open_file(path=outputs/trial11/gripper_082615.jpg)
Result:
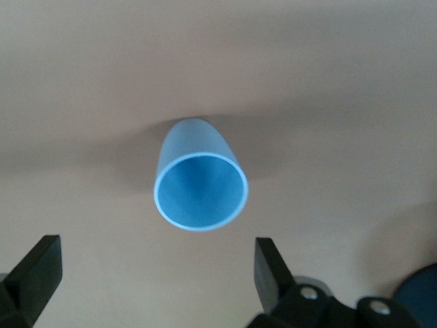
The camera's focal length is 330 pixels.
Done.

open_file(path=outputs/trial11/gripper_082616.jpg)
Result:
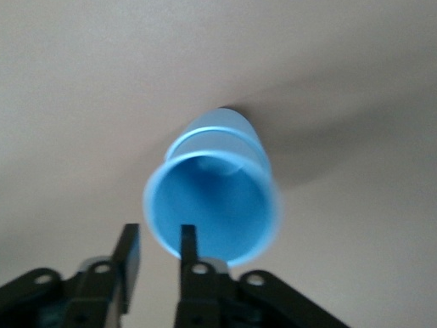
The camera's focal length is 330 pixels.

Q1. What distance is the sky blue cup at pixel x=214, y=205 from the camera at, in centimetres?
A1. 27.0

